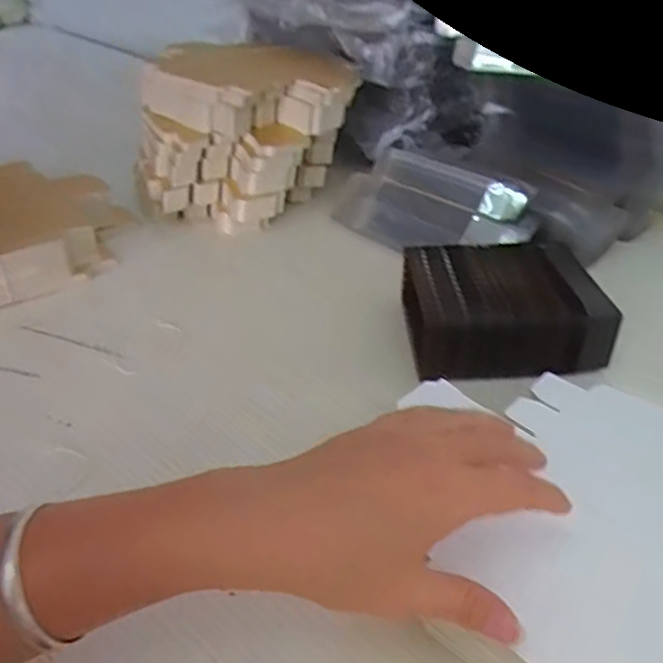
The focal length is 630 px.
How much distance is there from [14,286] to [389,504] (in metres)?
0.433

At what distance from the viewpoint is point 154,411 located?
1.500 ft

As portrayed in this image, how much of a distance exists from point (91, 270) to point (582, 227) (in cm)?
45.4

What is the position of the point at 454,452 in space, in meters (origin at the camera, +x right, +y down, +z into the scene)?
(0.050, 0.049, 0.258)

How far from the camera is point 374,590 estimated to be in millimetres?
233

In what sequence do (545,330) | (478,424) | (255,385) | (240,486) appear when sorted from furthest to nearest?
(255,385) > (545,330) > (478,424) > (240,486)

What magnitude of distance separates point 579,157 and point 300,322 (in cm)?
33.4

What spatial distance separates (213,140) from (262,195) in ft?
0.246

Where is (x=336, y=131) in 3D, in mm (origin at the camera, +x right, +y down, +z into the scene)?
(5, -207, 654)

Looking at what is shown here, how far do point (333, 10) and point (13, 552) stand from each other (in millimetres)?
615

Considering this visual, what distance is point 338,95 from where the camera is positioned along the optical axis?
0.616 m

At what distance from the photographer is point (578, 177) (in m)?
0.631

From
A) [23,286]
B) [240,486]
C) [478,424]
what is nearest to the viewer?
[240,486]

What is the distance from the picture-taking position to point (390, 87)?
2.343 ft

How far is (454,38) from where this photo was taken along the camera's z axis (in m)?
0.658

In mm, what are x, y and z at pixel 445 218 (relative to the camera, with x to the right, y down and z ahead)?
(108, -107, 598)

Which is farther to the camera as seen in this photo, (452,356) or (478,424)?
(452,356)

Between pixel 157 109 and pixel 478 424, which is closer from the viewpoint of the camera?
pixel 478 424

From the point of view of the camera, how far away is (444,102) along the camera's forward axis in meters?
0.710

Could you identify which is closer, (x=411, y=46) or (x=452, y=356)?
(x=452, y=356)

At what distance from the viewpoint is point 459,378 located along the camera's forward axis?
457 millimetres

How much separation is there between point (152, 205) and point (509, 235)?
1.183 feet

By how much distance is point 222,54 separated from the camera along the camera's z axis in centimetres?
74.7
